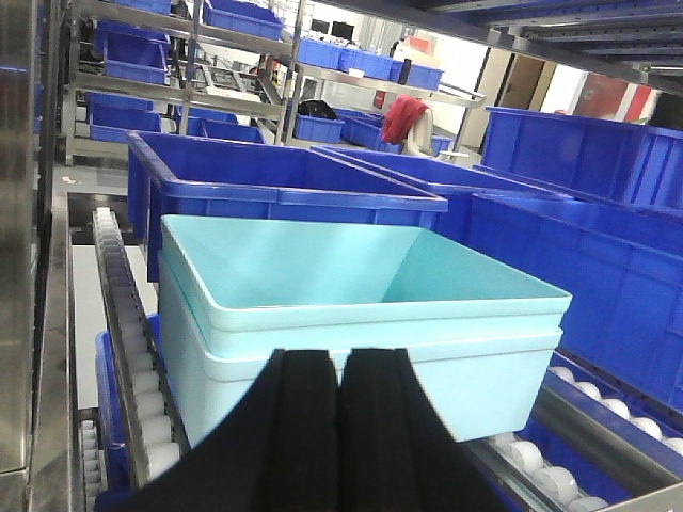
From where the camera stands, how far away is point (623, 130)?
105.3cm

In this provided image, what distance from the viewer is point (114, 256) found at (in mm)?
801

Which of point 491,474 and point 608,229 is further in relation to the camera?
point 608,229

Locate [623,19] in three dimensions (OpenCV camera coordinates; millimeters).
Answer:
(513, -368, 920)

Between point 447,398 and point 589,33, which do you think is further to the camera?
point 589,33

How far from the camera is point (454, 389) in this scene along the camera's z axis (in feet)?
1.406

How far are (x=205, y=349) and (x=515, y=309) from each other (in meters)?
0.245

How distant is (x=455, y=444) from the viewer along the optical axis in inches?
3.53

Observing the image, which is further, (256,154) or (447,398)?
(256,154)

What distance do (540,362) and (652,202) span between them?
2.584ft

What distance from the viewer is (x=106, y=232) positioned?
916mm

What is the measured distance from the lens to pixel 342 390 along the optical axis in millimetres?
105

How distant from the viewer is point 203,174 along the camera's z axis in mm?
922

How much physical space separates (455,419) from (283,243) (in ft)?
0.799

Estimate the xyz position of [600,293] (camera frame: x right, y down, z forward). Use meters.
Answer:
(0.334, 0.076, 0.651)

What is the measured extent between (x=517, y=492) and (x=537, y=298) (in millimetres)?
165

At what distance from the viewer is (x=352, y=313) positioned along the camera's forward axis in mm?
365

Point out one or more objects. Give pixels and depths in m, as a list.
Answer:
- roller shelf (128, 332): 0.568 m
